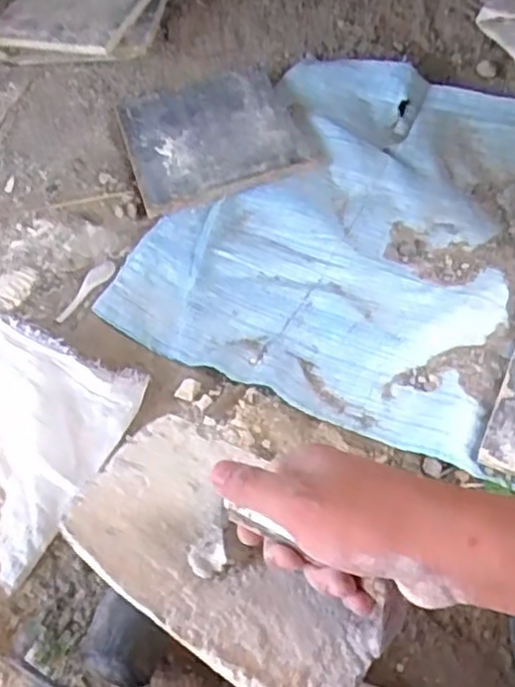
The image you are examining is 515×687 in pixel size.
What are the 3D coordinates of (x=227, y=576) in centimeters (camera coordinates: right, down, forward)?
(-1.8, 14.4, 44.1)

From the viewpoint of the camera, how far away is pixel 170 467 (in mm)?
513

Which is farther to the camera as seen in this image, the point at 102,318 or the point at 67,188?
the point at 67,188

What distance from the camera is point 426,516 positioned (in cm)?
32.2

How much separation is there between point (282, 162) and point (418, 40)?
333 mm

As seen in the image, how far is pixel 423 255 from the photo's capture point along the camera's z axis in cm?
90.0

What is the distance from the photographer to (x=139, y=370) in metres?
0.861

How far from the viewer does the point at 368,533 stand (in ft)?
1.073

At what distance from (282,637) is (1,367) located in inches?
21.73

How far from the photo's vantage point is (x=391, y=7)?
3.814ft

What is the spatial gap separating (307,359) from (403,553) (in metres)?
0.524

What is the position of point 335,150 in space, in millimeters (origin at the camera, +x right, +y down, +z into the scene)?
(109, -266, 1006)

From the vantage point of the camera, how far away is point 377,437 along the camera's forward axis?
2.562 feet

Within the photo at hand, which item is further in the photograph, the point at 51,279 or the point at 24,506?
the point at 51,279

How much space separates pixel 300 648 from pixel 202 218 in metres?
0.651

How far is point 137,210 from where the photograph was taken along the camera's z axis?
0.981 meters

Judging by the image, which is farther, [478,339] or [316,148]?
[316,148]

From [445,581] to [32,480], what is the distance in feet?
1.780

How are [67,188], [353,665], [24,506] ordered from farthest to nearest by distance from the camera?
[67,188]
[24,506]
[353,665]

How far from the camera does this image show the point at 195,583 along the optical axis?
43.8 cm

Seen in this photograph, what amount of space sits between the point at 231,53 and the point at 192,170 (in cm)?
27.0

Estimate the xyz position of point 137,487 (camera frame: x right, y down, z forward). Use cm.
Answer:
(-8.3, 10.0, 49.9)

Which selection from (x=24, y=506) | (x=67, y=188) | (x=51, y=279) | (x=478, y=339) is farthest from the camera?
(x=67, y=188)
